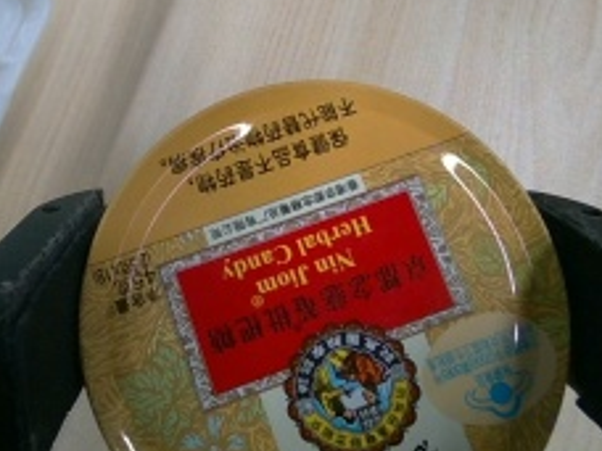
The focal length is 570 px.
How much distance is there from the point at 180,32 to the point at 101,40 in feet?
0.078

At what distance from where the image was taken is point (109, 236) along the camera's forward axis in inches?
3.07

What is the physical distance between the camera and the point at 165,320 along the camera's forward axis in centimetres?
7.7

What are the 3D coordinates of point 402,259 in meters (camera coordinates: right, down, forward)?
(0.014, 0.005, 0.080)

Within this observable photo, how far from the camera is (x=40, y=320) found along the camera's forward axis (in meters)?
0.070

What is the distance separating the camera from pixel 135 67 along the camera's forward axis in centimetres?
16.4

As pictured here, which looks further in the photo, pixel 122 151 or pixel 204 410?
pixel 122 151

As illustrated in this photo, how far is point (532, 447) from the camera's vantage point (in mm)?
80

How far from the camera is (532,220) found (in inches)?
3.26

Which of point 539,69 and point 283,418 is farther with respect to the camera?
point 539,69

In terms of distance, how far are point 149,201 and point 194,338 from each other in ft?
0.065

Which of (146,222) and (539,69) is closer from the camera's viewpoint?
(146,222)

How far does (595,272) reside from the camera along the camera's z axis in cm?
8.3

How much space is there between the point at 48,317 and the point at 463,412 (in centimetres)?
5.6

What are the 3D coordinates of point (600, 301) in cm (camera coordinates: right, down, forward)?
(4.1, 1.0, 8.2)

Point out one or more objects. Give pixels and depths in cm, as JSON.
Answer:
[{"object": "round gold candy tin", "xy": [323, 309], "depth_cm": 7.8}]

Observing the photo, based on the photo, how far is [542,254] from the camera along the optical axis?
0.083 m

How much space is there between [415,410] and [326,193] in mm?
31
